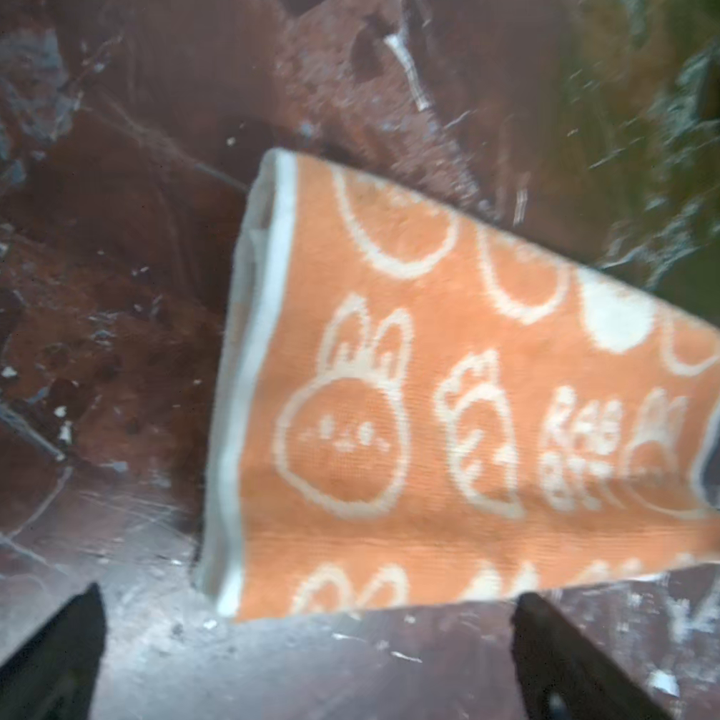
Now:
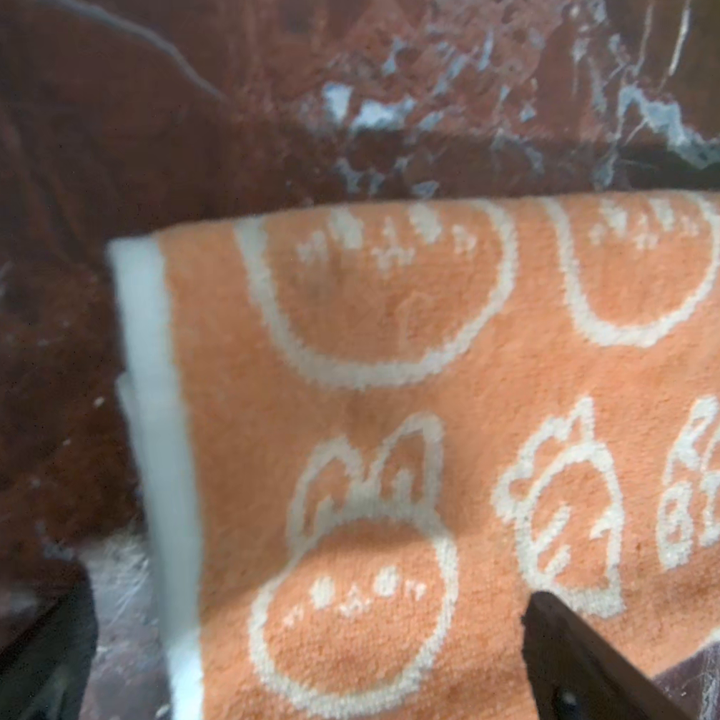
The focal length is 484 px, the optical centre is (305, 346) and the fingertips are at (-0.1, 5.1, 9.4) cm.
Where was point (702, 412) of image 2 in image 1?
[564, 400]
